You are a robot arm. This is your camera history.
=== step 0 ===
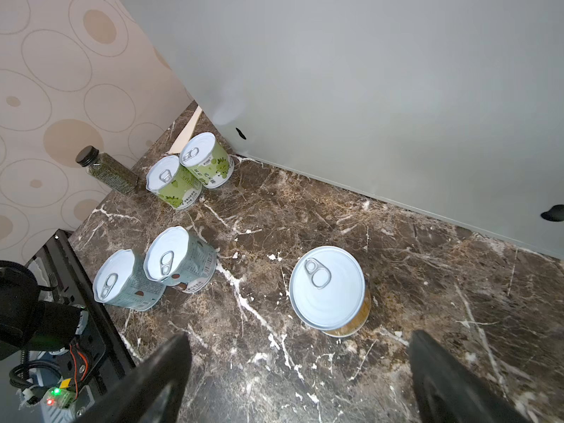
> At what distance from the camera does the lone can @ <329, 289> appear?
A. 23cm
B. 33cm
A
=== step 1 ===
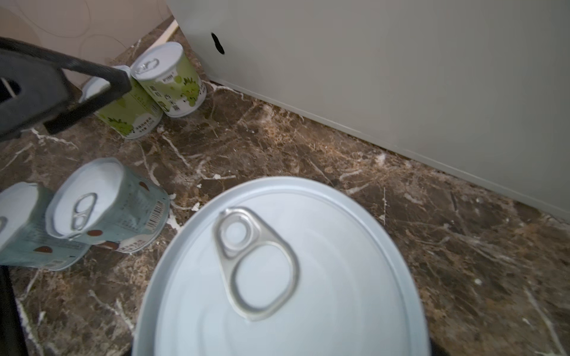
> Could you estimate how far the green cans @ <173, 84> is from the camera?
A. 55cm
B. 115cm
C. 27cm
C
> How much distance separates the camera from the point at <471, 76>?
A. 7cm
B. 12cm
B
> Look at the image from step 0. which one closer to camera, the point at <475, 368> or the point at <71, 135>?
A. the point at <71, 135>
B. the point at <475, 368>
B
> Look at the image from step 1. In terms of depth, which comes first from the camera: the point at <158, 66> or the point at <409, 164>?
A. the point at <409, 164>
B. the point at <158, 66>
A
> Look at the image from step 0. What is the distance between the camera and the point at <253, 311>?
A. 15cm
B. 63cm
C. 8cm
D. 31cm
D
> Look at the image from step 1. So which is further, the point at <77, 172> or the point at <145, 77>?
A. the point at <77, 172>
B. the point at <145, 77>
B
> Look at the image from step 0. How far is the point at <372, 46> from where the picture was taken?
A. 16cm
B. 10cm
A
